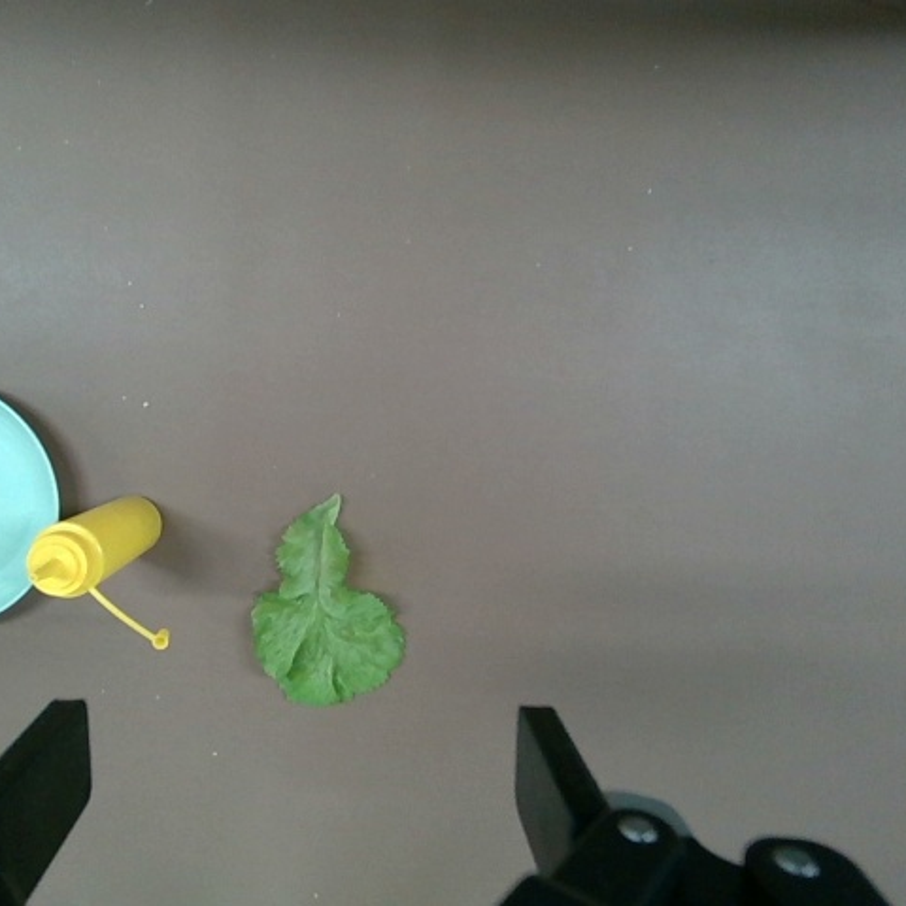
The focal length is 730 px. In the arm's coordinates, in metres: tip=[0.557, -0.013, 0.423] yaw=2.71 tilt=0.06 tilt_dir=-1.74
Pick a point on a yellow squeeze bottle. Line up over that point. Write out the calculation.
Yellow squeeze bottle: pixel (74, 555)
Spot straight below the gripper: (347, 497)
Offset right in the picture ≈ -0.162 m
Offset up in the picture ≈ -0.016 m
Picture right, in the arm's axes = (cos(yaw), sin(yaw)) = (cos(2.71), sin(2.71)) = (-0.908, 0.418)
Picture up, in the arm's axes = (-sin(yaw), cos(yaw)) = (-0.418, -0.908)
Move = offset right × picture right + offset up × picture up = -0.162 × (-0.908, 0.418) + (-0.016) × (-0.418, -0.908) = (0.154, -0.053) m
Target = tip + move = (0.557, -0.013) + (0.154, -0.053) = (0.711, -0.066) m
Distance to move = √(0.154² + (-0.053)²) = 0.163 m
Lined up to begin with (within 0.02 m)? 0.163 ≥ 0.02, so no
